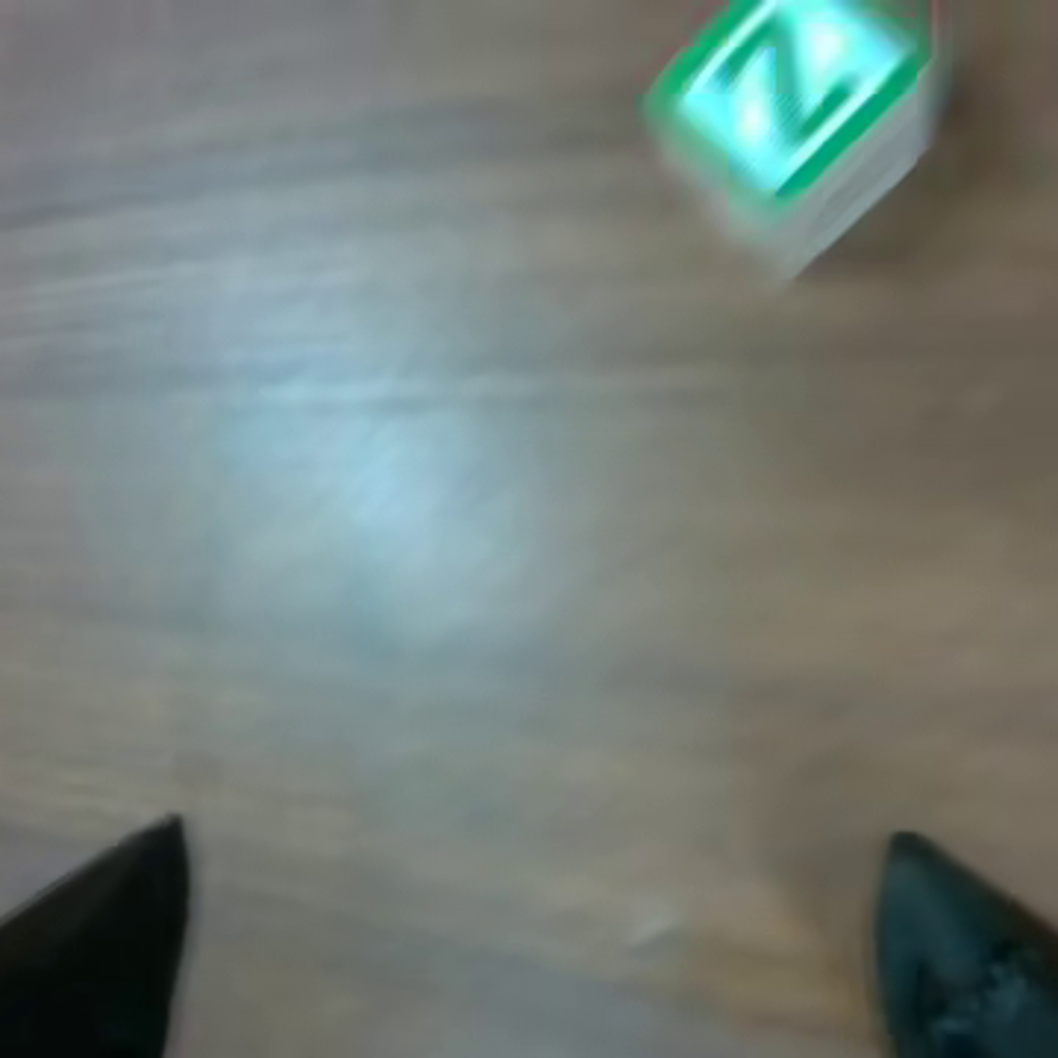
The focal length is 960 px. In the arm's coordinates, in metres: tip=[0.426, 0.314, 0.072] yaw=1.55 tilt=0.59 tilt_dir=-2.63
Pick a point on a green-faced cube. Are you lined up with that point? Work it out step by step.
Green-faced cube: pixel (792, 104)
Where the gripper would land: (675, 753)
Error right in the image ≈ 0.024 m
Error up in the image ≈ 0.100 m
Image right, in the arm's axes = (cos(yaw), sin(yaw)) = (cos(1.55), sin(1.55)) = (0.021, 1.000)
Image up, in the arm's axes = (-sin(yaw), cos(yaw)) = (-1.000, 0.021)
Move = error right × image right + error up × image up = 0.024 × (0.021, 1.000) + 0.100 × (-1.000, 0.021) = (-0.099, 0.026) m
Target = tip + move = (0.426, 0.314) + (-0.099, 0.026) = (0.327, 0.340) m
Distance to move = √((-0.099)² + 0.026²) = 0.102 m
Lined up (within 0.02 m)? 0.102 ≥ 0.02, so no
